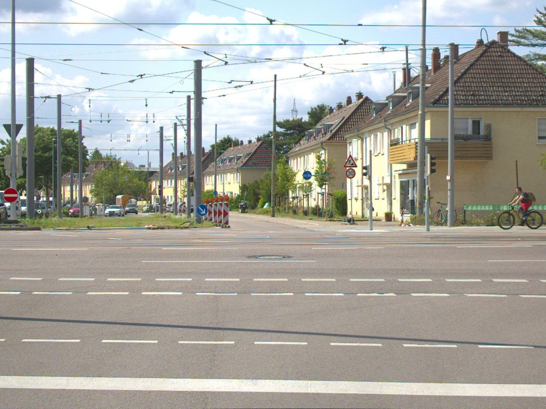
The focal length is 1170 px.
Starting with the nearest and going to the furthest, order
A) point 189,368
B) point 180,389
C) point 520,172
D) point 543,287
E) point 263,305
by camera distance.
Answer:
point 180,389
point 189,368
point 263,305
point 543,287
point 520,172

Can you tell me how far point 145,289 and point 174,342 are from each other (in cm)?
469

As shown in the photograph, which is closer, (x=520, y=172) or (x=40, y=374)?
(x=40, y=374)

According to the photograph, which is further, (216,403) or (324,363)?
(324,363)

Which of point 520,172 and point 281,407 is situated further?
point 520,172

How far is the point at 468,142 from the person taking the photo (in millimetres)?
61813

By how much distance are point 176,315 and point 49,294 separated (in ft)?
8.75

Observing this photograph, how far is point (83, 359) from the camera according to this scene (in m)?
10.0

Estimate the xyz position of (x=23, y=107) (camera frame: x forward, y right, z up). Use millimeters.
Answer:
(49477, -10509, 4071)

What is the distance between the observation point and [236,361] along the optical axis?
9.86m

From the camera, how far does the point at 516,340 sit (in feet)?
37.8

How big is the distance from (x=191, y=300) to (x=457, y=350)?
14.9ft

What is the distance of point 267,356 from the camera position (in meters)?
10.3

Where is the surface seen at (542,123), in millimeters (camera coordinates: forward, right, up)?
(63198, 14637, 4354)

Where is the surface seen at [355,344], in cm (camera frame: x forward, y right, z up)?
(1109, 78, -132)

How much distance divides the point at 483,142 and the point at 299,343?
52162 mm

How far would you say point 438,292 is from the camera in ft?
51.4

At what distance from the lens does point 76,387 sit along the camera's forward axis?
8.61 m

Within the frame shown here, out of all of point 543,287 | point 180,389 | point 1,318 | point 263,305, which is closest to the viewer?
point 180,389

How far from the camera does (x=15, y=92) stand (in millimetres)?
50604

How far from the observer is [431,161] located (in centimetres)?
5770

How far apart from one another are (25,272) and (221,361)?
8.61 m

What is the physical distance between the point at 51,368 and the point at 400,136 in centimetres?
6573
